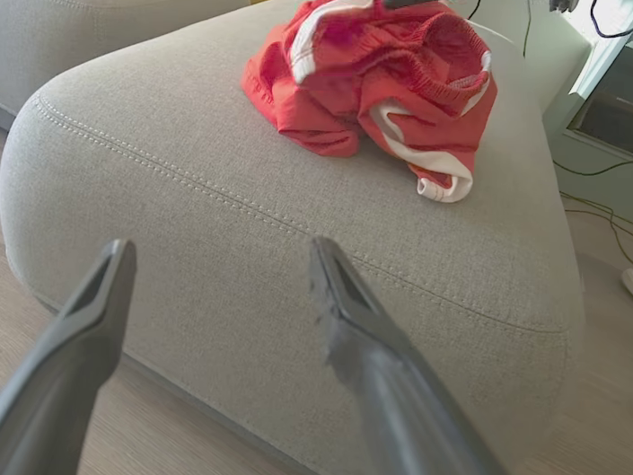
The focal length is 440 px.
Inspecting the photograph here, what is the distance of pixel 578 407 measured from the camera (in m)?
0.769

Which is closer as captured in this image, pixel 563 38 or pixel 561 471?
pixel 561 471

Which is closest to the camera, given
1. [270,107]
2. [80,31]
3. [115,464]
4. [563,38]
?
[270,107]

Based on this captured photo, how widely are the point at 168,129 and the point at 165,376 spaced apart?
25.2 cm

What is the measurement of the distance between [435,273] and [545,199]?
0.178m

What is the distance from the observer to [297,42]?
0.324 metres

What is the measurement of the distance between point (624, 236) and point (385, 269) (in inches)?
48.81

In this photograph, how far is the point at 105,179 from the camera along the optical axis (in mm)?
357

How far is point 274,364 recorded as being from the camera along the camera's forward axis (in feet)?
1.229

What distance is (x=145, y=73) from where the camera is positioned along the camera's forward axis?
0.411 m

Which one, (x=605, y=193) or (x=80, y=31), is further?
(x=605, y=193)

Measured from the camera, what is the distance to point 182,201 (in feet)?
1.140

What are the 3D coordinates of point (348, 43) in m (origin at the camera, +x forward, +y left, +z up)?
(0.330, -0.024, 0.145)

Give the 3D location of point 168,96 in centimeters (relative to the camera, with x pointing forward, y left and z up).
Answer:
(39.0, 13.8, 13.2)

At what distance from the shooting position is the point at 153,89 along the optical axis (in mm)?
394

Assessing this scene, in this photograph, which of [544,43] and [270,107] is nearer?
[270,107]

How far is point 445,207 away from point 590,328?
2.438 ft

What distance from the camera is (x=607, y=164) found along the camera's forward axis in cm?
135.6

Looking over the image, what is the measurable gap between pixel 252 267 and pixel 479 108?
23.0 centimetres

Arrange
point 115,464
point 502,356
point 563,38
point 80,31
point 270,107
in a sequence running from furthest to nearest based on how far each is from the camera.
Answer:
point 563,38 > point 80,31 > point 115,464 > point 270,107 > point 502,356

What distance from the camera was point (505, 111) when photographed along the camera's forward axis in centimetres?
60.3

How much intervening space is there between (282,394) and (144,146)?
0.244 m

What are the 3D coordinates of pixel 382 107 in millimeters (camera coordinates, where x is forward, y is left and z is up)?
(355, -51, 103)
